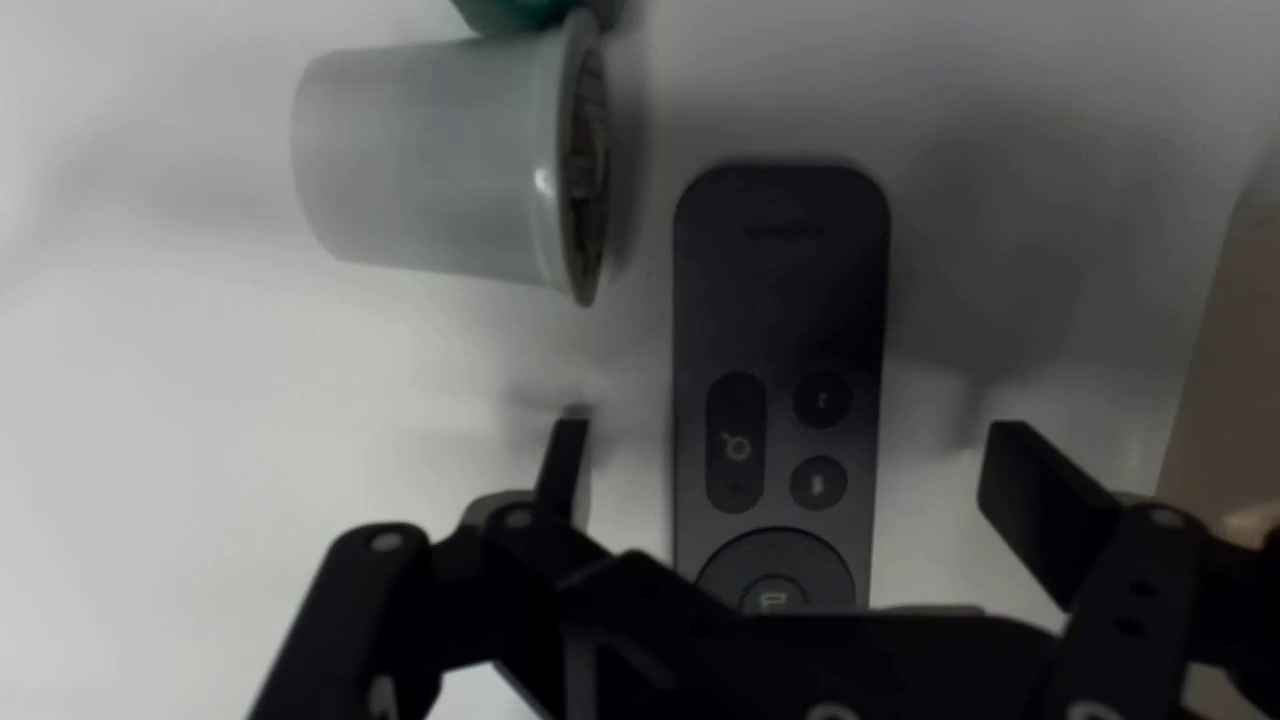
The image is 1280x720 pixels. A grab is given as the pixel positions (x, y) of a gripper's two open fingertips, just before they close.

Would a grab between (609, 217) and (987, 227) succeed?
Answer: No

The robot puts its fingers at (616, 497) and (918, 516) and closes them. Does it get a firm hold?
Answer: Yes

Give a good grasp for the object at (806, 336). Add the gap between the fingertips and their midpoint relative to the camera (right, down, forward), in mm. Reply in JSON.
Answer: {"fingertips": [[623, 396], [918, 391]], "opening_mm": 69, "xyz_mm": [30, 7, 169]}

